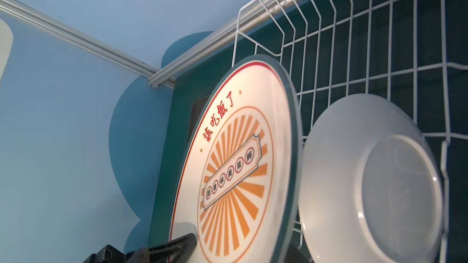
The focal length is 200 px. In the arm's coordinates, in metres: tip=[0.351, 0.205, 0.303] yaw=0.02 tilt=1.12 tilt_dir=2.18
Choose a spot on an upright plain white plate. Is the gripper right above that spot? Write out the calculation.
Upright plain white plate: pixel (371, 201)
Going straight down, the gripper lands at: (247, 256)
Offset right in the picture ≈ 0.036 m
Offset up in the picture ≈ 0.035 m
Picture right, in the arm's axes = (cos(yaw), sin(yaw)) = (cos(0.02), sin(0.02)) = (1.000, 0.020)
Picture up, in the arm's axes = (-sin(yaw), cos(yaw)) = (-0.020, 1.000)
Move = offset right × picture right + offset up × picture up = 0.036 × (1.000, 0.020) + 0.035 × (-0.020, 1.000) = (0.035, 0.036) m
New position = tip + move = (0.351, 0.205) + (0.035, 0.036) = (0.386, 0.241) m
Length of the move = √(0.035² + 0.036²) = 0.050 m
Lined up (within 0.02 m)? 0.050 ≥ 0.02, so no
